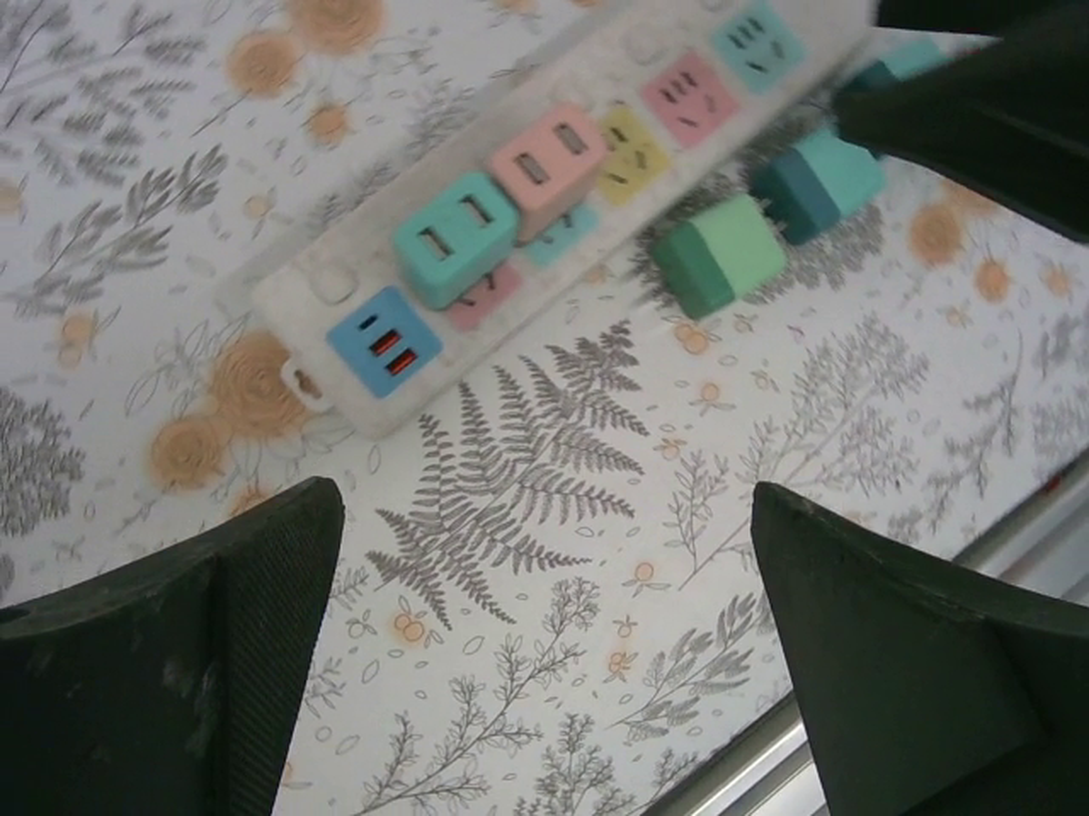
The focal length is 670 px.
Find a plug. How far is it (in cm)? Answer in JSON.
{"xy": [547, 169], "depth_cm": 23.0}
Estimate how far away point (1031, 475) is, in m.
0.337
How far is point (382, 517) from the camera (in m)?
0.291
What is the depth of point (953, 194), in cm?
33.9
